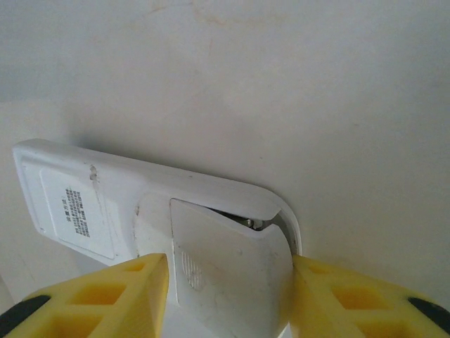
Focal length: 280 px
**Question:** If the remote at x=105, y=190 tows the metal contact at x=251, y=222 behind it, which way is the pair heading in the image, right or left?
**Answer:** left

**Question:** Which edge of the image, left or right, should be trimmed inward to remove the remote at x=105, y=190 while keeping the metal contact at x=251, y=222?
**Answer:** left

